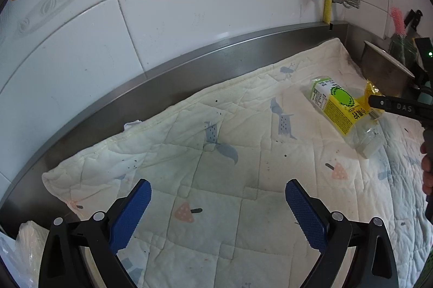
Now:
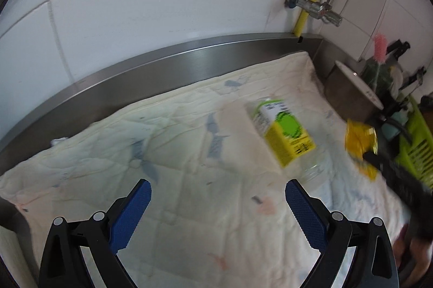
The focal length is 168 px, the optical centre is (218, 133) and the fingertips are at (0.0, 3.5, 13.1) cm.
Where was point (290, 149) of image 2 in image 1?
[348, 115]
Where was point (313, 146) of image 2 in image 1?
[367, 113]
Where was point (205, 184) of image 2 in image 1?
[281, 157]
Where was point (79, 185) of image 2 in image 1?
[150, 174]
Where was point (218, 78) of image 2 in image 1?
[274, 65]
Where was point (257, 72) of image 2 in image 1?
[303, 59]
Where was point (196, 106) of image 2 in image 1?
[259, 92]
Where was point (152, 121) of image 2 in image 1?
[224, 106]
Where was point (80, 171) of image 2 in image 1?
[151, 159]
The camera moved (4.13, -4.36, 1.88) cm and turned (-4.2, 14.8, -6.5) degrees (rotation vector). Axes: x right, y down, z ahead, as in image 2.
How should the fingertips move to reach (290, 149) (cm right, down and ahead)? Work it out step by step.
Same point in image 1: (348, 115)
Lens distortion: noticeable, but triangulation still works here
Without the rotation = (348, 115) rotated by (4.2, -14.8, 6.5) degrees = (291, 117)
Shift in y = 117 − 149 = -32 px
Pixels from centre = 117 − 133 = -16 px
Depth = (focal length × move down − pixels from centre × move ahead) ÷ shift = (168 × (-4.36) − (-16) × 1.88) ÷ (-32) = (-732.48 − (-30.08)) ÷ (-32) = -702.4 ÷ (-32) = 21.9 cm
Right of the camera ≈ 10.0 cm
Down from the camera ≈ 2.1 cm
From the fingertips = (right, down, depth) − fingertips = (10.0, 2.1, 21.9) − (0.0, 3.5, 13.1) = (10.0, -1.4, 8.8) cm
Between the fingers? no
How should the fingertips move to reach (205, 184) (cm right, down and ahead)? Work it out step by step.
Same point in image 1: (281, 157)
Lens distortion: small
Without the rotation = (281, 157) rotated by (4.2, -14.8, 6.5) degrees = (233, 148)
Shift in y = 148 − 184 = -36 px
Pixels from centre = 148 − 133 = 15 px
Depth = (focal length × move down − pixels from centre × move ahead) ÷ shift = (168 × (-4.36) − 15 × 1.88) ÷ (-36) = (-732.48 − 28.2) ÷ (-36) = -760.68 ÷ (-36) = 21.1 cm
Right of the camera ≈ -1.7 cm
Down from the camera ≈ 6.6 cm
From the fingertips = (right, down, depth) − fingertips = (-1.7, 6.6, 21.1) − (0.0, 3.5, 13.1) = (-1.7, 3.1, 8.0) cm
Between the fingers? no
